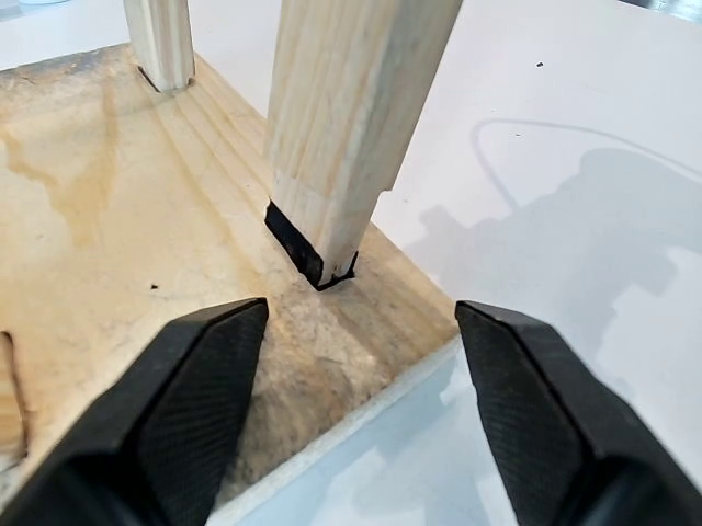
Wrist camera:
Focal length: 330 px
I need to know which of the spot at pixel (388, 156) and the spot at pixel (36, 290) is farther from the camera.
spot at pixel (36, 290)
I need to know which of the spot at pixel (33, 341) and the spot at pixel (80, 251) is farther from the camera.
spot at pixel (80, 251)
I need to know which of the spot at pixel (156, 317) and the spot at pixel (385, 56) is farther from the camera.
spot at pixel (156, 317)
